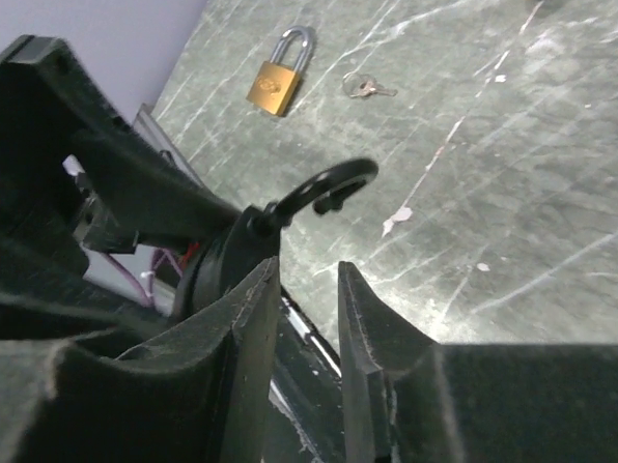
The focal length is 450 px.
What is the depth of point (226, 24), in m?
0.626
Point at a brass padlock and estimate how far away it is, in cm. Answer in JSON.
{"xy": [278, 79], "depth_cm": 49.4}
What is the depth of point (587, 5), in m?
0.306
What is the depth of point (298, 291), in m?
0.425
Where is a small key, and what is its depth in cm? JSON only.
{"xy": [360, 85], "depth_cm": 42.8}
